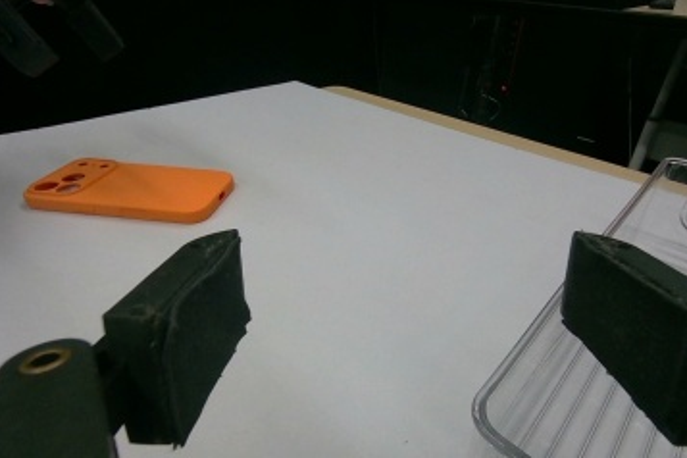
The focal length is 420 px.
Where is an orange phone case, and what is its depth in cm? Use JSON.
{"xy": [106, 187], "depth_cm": 33.8}
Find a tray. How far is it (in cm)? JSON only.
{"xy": [551, 408], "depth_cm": 19.4}
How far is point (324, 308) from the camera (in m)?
0.25
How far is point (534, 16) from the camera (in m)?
1.11
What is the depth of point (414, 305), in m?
0.25
